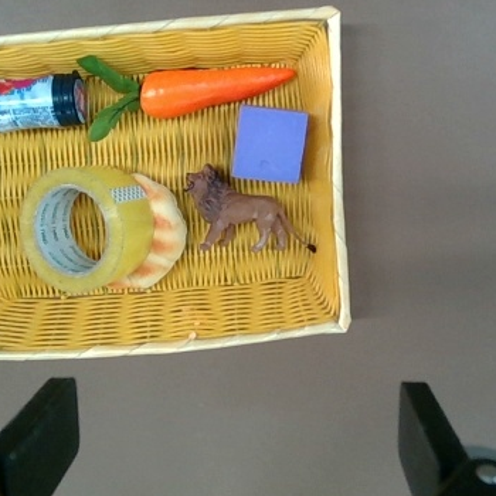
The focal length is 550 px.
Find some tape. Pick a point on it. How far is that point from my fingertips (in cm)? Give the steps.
Where the fingertips would meet: pixel (243, 394), depth ≈ 16.4 cm
Tape: pixel (54, 252), depth ≈ 50.4 cm
Forward = object depth - fingertip depth = 50.4 - 16.4 = 34.0 cm
Right of the fingertips ≈ -19.7 cm
Down from the fingertips ≈ -0.6 cm
Total distance = sqrt(forward^2 + right^2 + down^2) = sqrt(34.0^2 + (-19.7)^2 + (-0.6)^2) = 39.3 cm
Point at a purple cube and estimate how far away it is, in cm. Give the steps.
Pixel: (271, 135)
Opposite edges: (265, 181), (274, 109)
Span in pixels = sqrt((274 - 265)^2 + (181 - 109)^2) = 73 px
Real span ≈ 6.3 cm
Distance from the camera = focal length * real span / span in pixels = 550 * 6.3 / 73 = 47.5 cm
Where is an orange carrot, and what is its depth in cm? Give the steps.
Pixel: (170, 92)
Opposite edges: (140, 94), (269, 89)
Span in pixels = sqrt((269 - 140)^2 + (94 - 89)^2) = 129 px
Real span ≈ 11.7 cm
Distance from the camera = focal length * real span / span in pixels = 550 * 11.7 / 129 = 49.9 cm
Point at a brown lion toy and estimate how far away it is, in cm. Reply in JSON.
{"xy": [224, 207], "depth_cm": 51.6}
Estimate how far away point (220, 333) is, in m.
0.514
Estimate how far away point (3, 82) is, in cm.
47.8
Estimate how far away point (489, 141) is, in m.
0.546
